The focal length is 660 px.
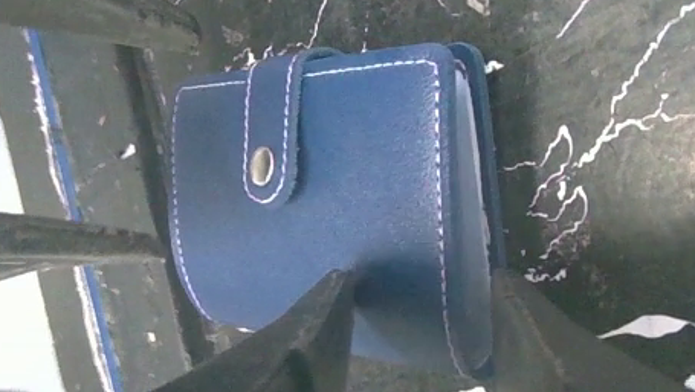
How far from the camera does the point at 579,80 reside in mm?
133

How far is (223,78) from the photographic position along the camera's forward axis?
7.00 inches

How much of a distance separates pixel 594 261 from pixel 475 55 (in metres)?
0.052

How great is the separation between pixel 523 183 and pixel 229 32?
11.8 cm

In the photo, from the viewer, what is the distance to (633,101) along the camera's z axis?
12.5 cm

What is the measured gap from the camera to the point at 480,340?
134 millimetres

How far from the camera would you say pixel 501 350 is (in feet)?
0.355

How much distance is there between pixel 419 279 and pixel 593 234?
0.124ft

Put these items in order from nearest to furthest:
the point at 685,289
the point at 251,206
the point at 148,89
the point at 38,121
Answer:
the point at 685,289
the point at 251,206
the point at 148,89
the point at 38,121

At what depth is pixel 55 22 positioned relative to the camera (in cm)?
16.7

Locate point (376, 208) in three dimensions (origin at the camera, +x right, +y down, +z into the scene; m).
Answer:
(0.007, 0.003, 0.141)

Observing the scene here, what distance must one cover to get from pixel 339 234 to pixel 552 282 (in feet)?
0.159

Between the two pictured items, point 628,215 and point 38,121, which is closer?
point 628,215

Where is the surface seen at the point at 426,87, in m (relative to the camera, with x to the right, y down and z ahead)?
(0.016, -0.021, 0.131)

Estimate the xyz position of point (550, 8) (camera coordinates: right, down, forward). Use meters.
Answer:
(0.043, -0.040, 0.136)

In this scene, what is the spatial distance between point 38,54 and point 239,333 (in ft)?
0.607

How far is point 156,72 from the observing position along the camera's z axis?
0.257 meters

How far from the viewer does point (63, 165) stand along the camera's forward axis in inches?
12.86

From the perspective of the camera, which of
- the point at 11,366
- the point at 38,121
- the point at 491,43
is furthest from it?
the point at 11,366

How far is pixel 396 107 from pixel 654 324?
0.224 ft

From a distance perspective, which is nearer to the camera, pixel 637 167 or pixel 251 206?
pixel 637 167

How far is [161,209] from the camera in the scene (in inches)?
10.76

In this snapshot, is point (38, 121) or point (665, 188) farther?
point (38, 121)
